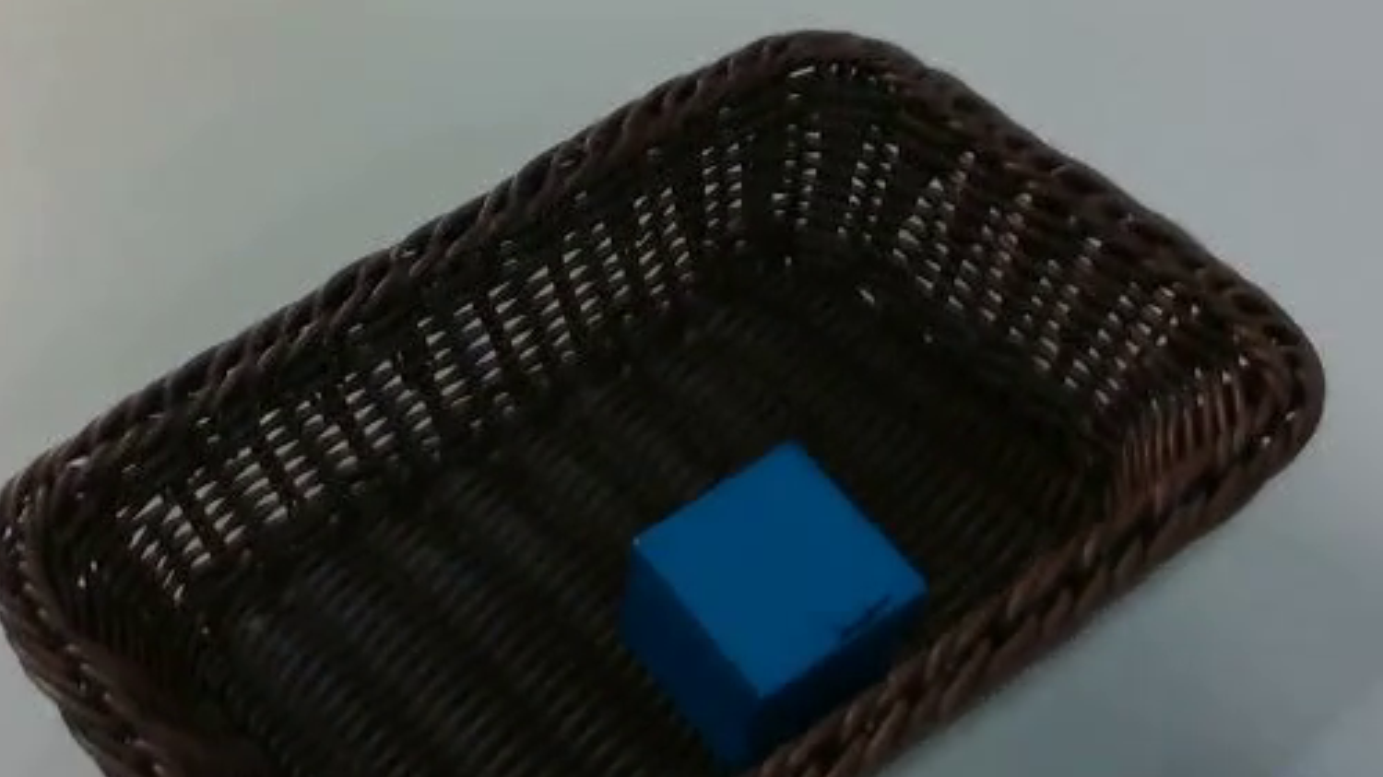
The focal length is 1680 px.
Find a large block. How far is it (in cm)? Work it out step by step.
Position in the image: (773, 598)
Edges: (657, 682), (869, 522)
Apparent span = sqrt((869 - 657)^2 + (682 - 522)^2) = 266 px
Physical span: about 6.7 cm
Depth = focal length * physical span / apparent span = 1680 * 6.7 / 266 = 42.3 cm
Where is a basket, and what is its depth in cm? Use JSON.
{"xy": [446, 241], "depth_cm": 45.2}
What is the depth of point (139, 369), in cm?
52.0
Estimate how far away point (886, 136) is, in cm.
48.3
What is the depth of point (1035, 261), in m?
0.459
